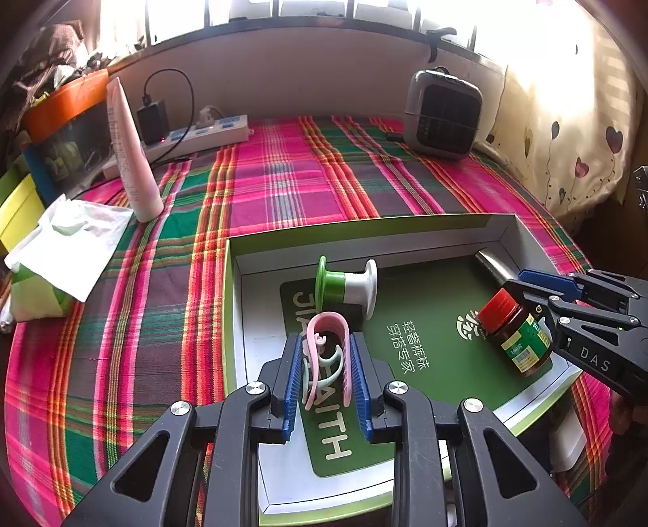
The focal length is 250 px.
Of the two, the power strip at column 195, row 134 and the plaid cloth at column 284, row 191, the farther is the power strip.
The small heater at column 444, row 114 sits 267 millimeters from the camera.
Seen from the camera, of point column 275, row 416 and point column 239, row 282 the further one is point column 239, row 282.
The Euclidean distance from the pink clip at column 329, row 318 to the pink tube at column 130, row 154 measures 209 millimeters.
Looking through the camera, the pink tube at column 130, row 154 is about 145 millimeters away.
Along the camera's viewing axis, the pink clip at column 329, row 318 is 126 millimeters out.
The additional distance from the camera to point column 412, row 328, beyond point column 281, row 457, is 48 millimeters.
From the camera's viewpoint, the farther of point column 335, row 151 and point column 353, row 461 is point column 335, row 151.
